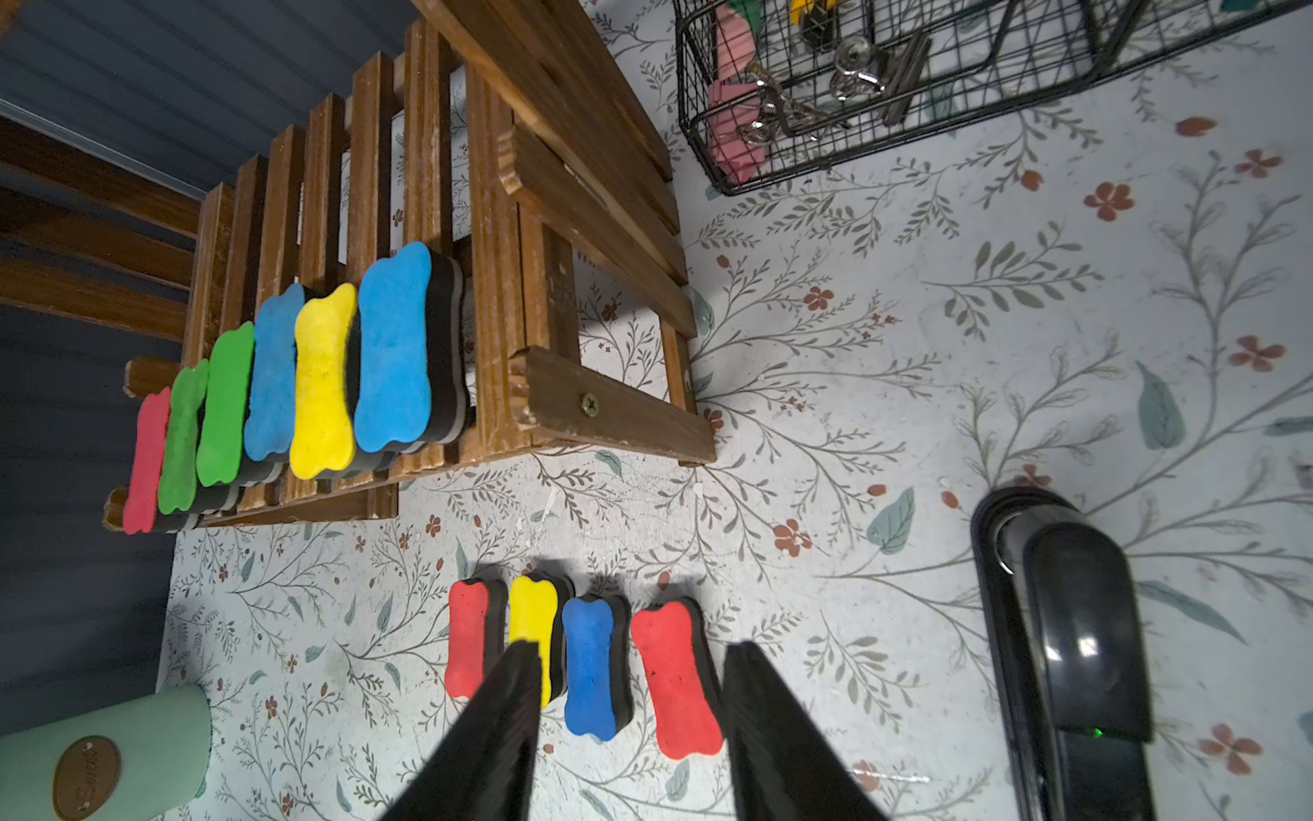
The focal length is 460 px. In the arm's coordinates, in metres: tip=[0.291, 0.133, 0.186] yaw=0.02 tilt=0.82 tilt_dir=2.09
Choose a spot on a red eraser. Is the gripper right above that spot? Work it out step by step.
Red eraser: pixel (667, 628)
Spot straight below the gripper: (791, 574)
Error right in the image ≈ -0.065 m
Error up in the image ≈ -0.029 m
Image right, in the arm's axes = (cos(yaw), sin(yaw)) = (cos(0.02), sin(0.02)) = (1.000, 0.020)
Image up, in the arm's axes = (-sin(yaw), cos(yaw)) = (-0.020, 1.000)
Move = error right * image right + error up * image up = -0.065 * (1.000, 0.020) + (-0.029) * (-0.020, 1.000) = (-0.064, -0.030) m
New position = tip + move = (0.291, 0.133) + (-0.064, -0.030) = (0.227, 0.103) m
Distance to move = sqrt((-0.064)^2 + (-0.030)^2) = 0.071 m
Lined up (within 0.02 m)? 0.071 >= 0.02, so no
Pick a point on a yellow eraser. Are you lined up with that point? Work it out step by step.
Yellow eraser: pixel (321, 434)
Spot straight below the gripper: (791, 574)
Error right in the image ≈ -0.143 m
Error up in the image ≈ 0.056 m
Image right, in the arm's axes = (cos(yaw), sin(yaw)) = (cos(0.02), sin(0.02)) = (1.000, 0.020)
Image up, in the arm's axes = (-sin(yaw), cos(yaw)) = (-0.020, 1.000)
Move = error right * image right + error up * image up = -0.143 * (1.000, 0.020) + 0.056 * (-0.020, 1.000) = (-0.144, 0.053) m
New position = tip + move = (0.291, 0.133) + (-0.144, 0.053) = (0.147, 0.186) m
Distance to move = sqrt((-0.144)^2 + 0.053^2) = 0.153 m
Lined up (within 0.02 m)? 0.153 >= 0.02, so no
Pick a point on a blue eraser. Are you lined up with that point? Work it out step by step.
Blue eraser: pixel (599, 705)
Spot straight below the gripper: (791, 574)
Error right in the image ≈ -0.108 m
Error up in the image ≈ -0.072 m
Image right, in the arm's axes = (cos(yaw), sin(yaw)) = (cos(0.02), sin(0.02)) = (1.000, 0.020)
Image up, in the arm's axes = (-sin(yaw), cos(yaw)) = (-0.020, 1.000)
Move = error right * image right + error up * image up = -0.108 * (1.000, 0.020) + (-0.072) * (-0.020, 1.000) = (-0.107, -0.074) m
New position = tip + move = (0.291, 0.133) + (-0.107, -0.074) = (0.184, 0.059) m
Distance to move = sqrt((-0.107)^2 + (-0.074)^2) = 0.130 m
Lined up (within 0.02 m)? 0.130 >= 0.02, so no
